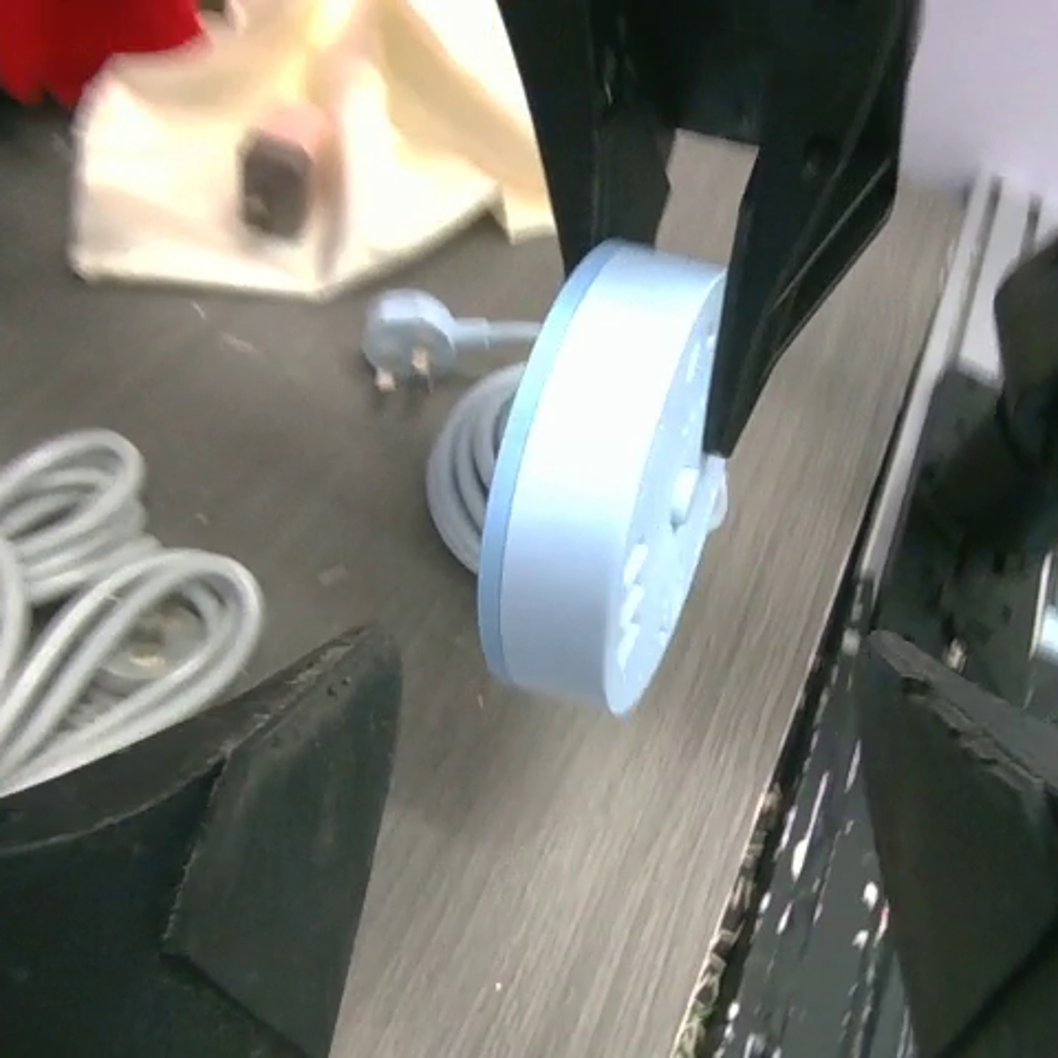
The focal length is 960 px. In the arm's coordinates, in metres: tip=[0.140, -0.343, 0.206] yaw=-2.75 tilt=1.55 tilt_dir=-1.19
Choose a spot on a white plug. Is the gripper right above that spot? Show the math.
White plug: at (408, 331)
Going straight down, the gripper lands at: (462, 958)
Error right in the image: about -0.054 m
Error up in the image: about 0.239 m
Image right, in the arm's axes = (cos(yaw), sin(yaw)) = (cos(-2.75), sin(-2.75)) = (-0.924, -0.382)
Image up, in the arm's axes = (-sin(yaw), cos(yaw)) = (0.382, -0.924)
Move = error right * image right + error up * image up = -0.054 * (-0.924, -0.382) + 0.239 * (0.382, -0.924) = (0.141, -0.200) m
Goal = tip + move = (0.140, -0.343) + (0.141, -0.200) = (0.281, -0.543) m
Length of the move = sqrt(0.141^2 + (-0.200)^2) = 0.245 m
Lined up (within 0.02 m)? 0.245 >= 0.02, so no
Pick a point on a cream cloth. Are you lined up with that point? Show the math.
Cream cloth: at (303, 155)
Going straight down, the gripper lands at: (462, 958)
Error right in the image: about -0.110 m
Error up in the image: about 0.296 m
Image right, in the arm's axes = (cos(yaw), sin(yaw)) = (cos(-2.75), sin(-2.75)) = (-0.924, -0.382)
Image up, in the arm's axes = (-sin(yaw), cos(yaw)) = (0.382, -0.924)
Move = error right * image right + error up * image up = -0.110 * (-0.924, -0.382) + 0.296 * (0.382, -0.924) = (0.215, -0.231) m
Goal = tip + move = (0.140, -0.343) + (0.215, -0.231) = (0.355, -0.574) m
Length of the move = sqrt(0.215^2 + (-0.231)^2) = 0.316 m
Lined up (within 0.02 m)? 0.316 >= 0.02, so no
